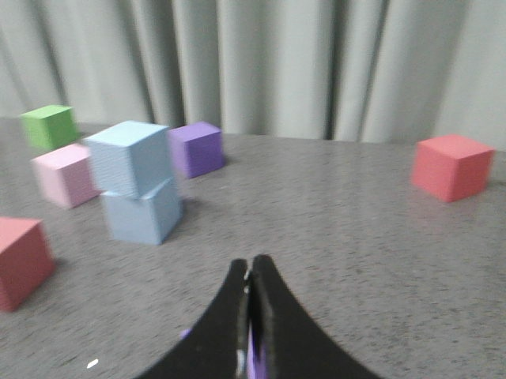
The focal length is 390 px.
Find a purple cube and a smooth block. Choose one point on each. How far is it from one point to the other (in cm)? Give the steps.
Purple cube: pixel (195, 142), depth ≈ 55.6 cm
Smooth block: pixel (452, 163), depth ≈ 45.7 cm
Offset in the image plane ≈ 31.6 cm
Depth offset = 55.6 − 45.7 = 9.9 cm
Straight-line distance = √(offset in the image plane² + depth offset²) = √(31.6² + 9.9²) = 33.1 cm
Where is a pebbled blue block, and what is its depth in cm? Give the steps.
Position in the image: (145, 220)
Edges: (107, 222), (181, 208)
Span in pixels = √((181 − 107)² + (222 − 208)²) = 75 px
Actual span ≈ 8.5 cm
Depth = focal length × actual span / span in pixels = 390 × 8.5 / 75 = 44.2 cm
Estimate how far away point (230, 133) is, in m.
0.720
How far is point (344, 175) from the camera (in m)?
0.555
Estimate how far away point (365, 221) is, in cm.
45.3
